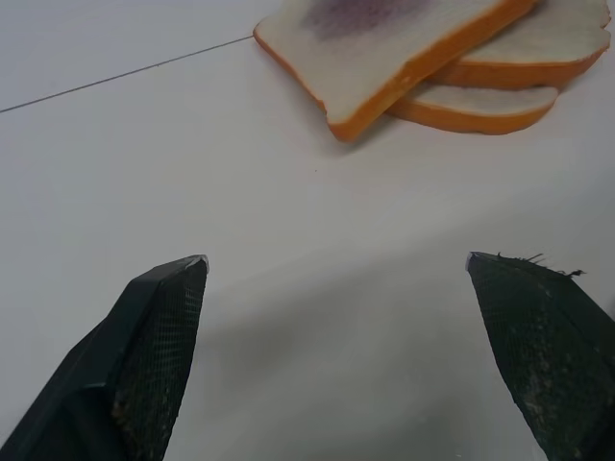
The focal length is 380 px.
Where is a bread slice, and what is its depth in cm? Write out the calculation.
Position in the image: (438, 106)
Opposite edges: (472, 131), (473, 88)
Apparent size = sqrt((473 - 472)^2 + (131 - 88)^2) = 43 px
Real size: about 1.9 cm
Distance from the camera = focal length * real size / apparent size = 380 * 1.9 / 43 = 16.8 cm
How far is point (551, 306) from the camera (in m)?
0.068
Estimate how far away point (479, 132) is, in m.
0.175
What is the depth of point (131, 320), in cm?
6.5
